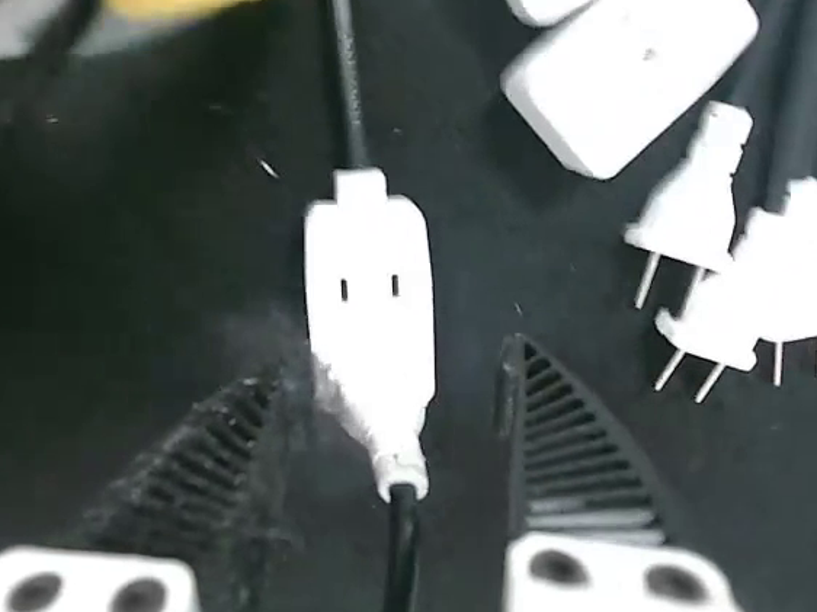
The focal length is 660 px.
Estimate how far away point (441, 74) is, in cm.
15.8
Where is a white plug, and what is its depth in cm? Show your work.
Location: (368, 262)
Edge pixels: (310, 336), (433, 332)
Size in the image = sqrt((433 - 310)**2 + (336 - 332)**2) = 123 px
True size ~ 2.8 cm
Depth = focal length * true size / size in the image = 660 * 2.8 / 123 = 15.0 cm
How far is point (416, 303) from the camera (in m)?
0.150
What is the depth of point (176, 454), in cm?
9.6
